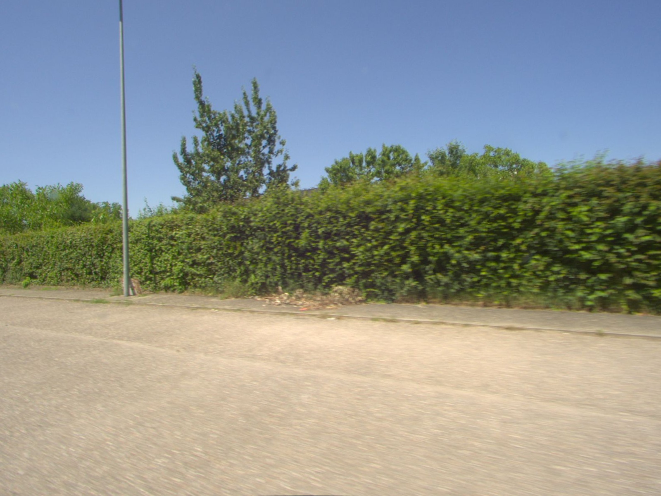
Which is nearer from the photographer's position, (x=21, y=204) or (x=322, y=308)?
(x=322, y=308)

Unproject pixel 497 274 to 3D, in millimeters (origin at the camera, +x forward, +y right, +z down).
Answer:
(7718, 3079, 477)

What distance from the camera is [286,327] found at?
682cm

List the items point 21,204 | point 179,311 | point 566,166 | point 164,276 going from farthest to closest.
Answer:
point 21,204 > point 164,276 > point 179,311 > point 566,166

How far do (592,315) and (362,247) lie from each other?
164 inches

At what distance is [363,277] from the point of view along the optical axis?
874cm

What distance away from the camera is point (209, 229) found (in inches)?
419

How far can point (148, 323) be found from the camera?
25.1ft

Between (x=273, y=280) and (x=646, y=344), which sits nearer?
(x=646, y=344)

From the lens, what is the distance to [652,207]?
21.1 feet

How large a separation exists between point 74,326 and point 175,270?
3.73 metres

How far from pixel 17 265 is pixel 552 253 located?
1910 centimetres

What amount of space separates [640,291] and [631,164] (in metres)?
1.96

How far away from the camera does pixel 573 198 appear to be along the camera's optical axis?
7.03 meters

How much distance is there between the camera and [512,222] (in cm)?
734

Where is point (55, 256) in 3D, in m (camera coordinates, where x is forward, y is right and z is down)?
(14.58, -10.31, 0.31)

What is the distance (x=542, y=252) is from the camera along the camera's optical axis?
7210 millimetres

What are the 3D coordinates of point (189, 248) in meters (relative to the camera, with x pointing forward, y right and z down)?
(11.00, -3.92, 0.02)

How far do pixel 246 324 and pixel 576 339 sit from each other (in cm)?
501

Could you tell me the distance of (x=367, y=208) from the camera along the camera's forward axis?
28.3ft

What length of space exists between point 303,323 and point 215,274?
14.7 ft

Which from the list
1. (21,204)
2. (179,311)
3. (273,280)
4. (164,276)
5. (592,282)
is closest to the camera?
(592,282)

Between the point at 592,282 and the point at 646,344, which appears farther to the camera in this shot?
the point at 592,282
